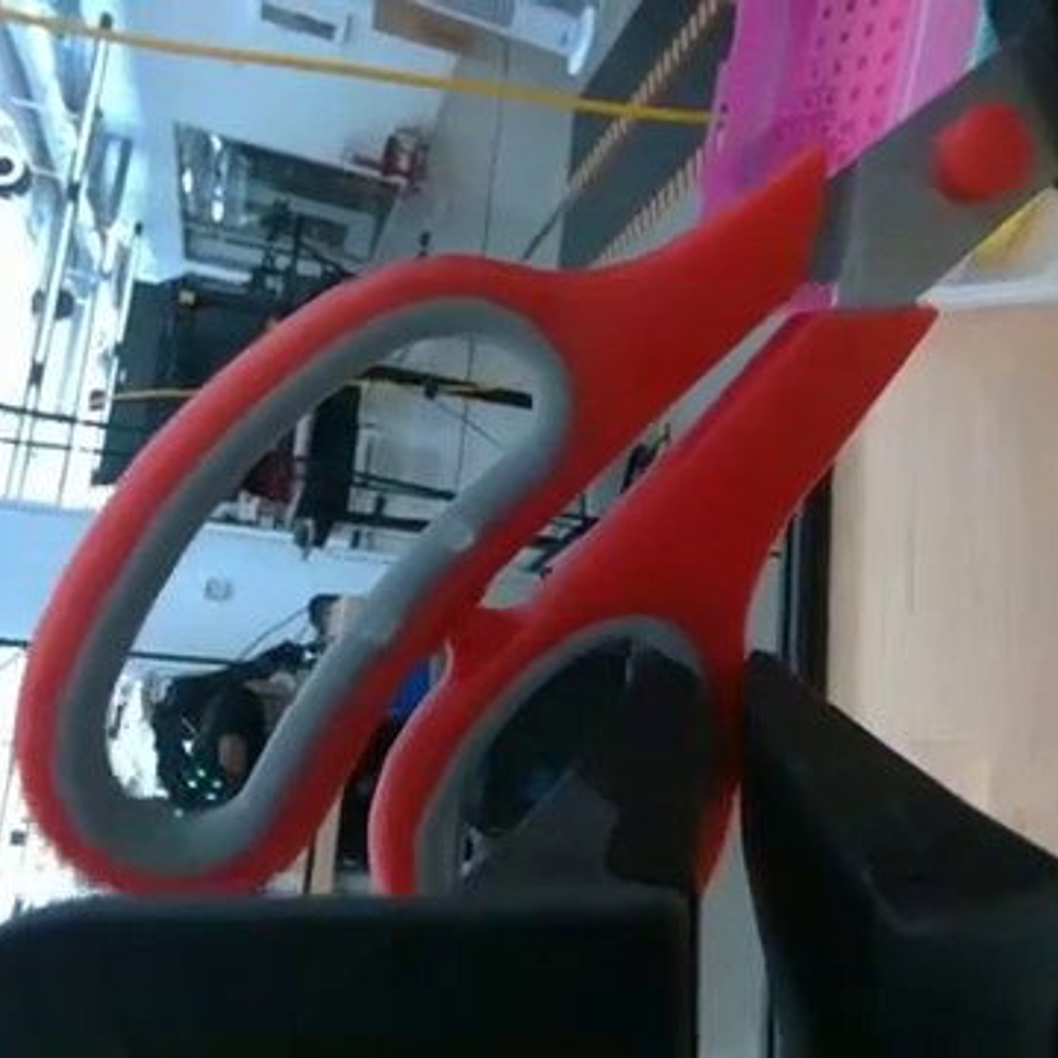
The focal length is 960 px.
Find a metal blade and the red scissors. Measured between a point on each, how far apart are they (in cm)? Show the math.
Metal blade: pixel (903, 233), depth: about 9.8 cm
Red scissors: pixel (615, 333), depth: about 9.3 cm
Offset in the image plane: about 3.2 cm
Depth offset = 9.8 - 9.3 = 0.5 cm
Straight-line distance = sqrt(offset in the image plane^2 + depth offset^2) = sqrt(3.2^2 + 0.5^2) = 3.2 cm
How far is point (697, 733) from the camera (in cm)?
8.5
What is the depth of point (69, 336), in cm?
394.9
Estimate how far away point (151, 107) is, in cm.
452.3
